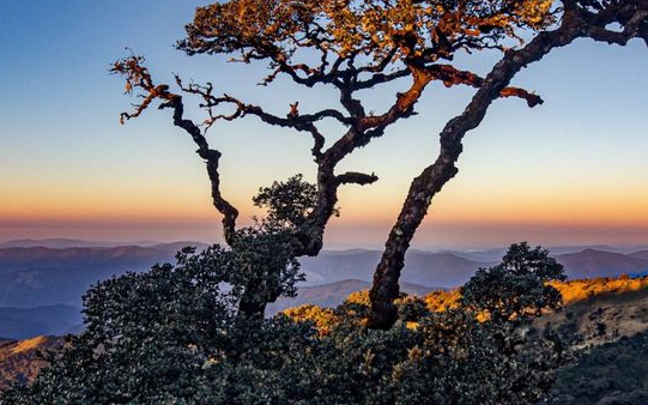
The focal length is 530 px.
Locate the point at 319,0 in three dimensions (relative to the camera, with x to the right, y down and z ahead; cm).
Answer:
(-4, -569, 1532)

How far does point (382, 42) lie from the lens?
1467 cm

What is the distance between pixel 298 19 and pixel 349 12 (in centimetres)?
212

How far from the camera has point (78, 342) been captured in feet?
38.0

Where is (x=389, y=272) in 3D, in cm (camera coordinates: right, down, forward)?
(170, 175, 1311)

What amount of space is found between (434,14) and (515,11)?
84.6 inches

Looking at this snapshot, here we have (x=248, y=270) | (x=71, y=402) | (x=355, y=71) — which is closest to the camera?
(x=71, y=402)

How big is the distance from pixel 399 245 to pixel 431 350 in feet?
11.4

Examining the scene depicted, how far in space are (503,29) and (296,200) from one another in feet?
24.2

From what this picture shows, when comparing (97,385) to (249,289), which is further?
(249,289)

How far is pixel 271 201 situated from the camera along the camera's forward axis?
14990 mm

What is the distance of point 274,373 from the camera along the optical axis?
9953mm

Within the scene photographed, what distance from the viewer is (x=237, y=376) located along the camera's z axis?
959 centimetres

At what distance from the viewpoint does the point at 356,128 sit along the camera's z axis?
16.4 m

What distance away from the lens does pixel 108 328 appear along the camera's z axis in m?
11.3

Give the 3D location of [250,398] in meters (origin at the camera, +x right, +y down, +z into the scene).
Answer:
(-1.14, 3.24, 8.99)

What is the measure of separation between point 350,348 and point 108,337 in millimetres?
4755

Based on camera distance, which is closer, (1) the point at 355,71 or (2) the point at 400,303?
(2) the point at 400,303

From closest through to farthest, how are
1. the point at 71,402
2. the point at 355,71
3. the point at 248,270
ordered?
the point at 71,402, the point at 248,270, the point at 355,71

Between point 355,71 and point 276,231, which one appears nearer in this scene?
point 276,231

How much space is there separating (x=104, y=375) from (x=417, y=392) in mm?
5512

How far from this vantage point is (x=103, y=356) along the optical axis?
1058 centimetres

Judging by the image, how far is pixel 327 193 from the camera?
625 inches
